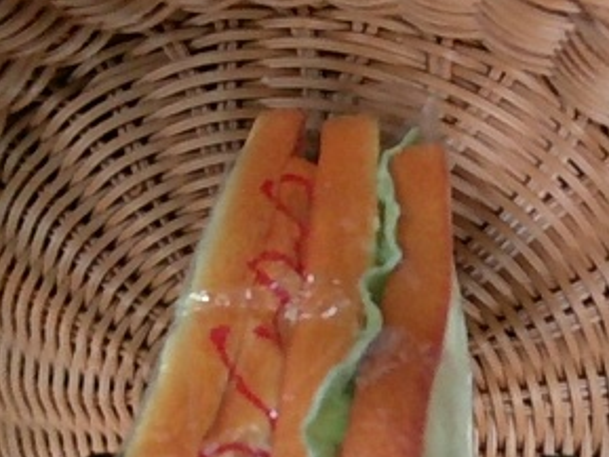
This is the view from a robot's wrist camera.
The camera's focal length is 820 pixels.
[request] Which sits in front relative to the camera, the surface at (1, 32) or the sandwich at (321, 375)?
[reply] the sandwich at (321, 375)
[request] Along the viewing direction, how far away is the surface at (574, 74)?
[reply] 6.8 inches
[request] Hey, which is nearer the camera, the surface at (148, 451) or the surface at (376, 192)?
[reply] the surface at (148, 451)
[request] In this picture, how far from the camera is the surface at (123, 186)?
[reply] 8.8 inches
